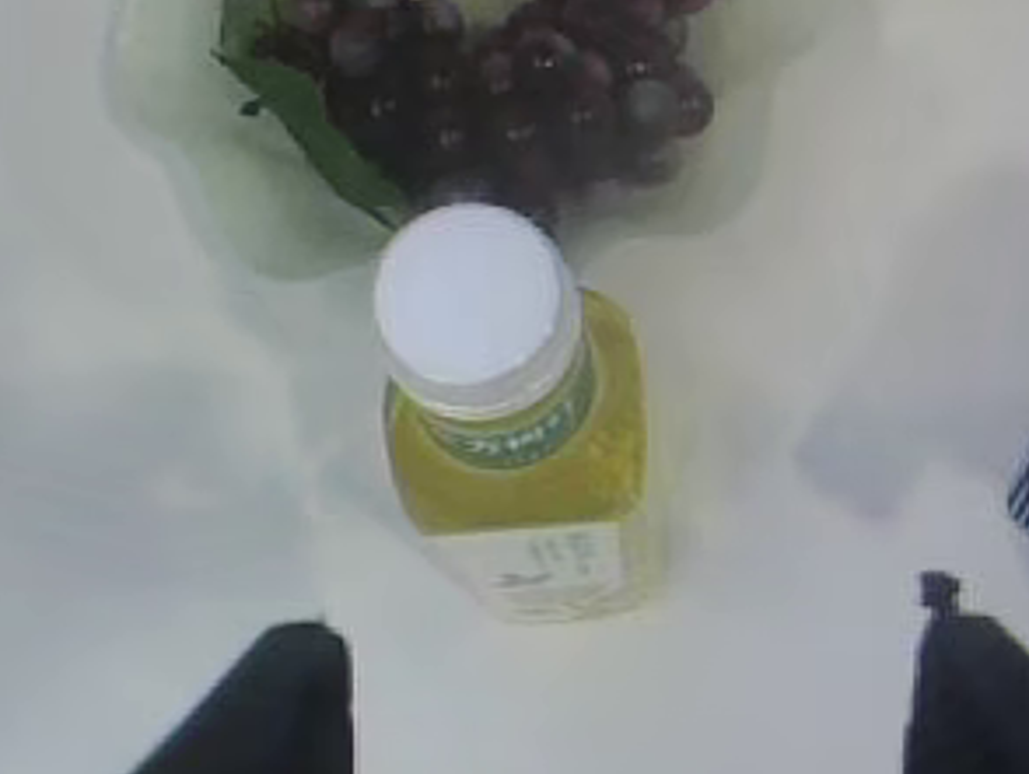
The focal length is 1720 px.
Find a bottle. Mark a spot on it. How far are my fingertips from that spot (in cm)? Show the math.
Where the fingertips would meet: pixel (627, 746), depth ~ 12.0 cm
Bottle: pixel (516, 383), depth ~ 33.2 cm
Ahead = object depth - fingertip depth = 33.2 - 12.0 = 21.2 cm
Right of the fingertips ~ -1.8 cm
Down from the fingertips ~ -1.4 cm
Straight-line distance = sqrt(ahead**2 + right**2 + down**2) = sqrt(21.2**2 + (-1.8)**2 + (-1.4)**2) = 21.3 cm
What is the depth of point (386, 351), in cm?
33.3
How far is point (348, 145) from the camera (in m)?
0.509
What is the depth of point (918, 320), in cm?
53.7
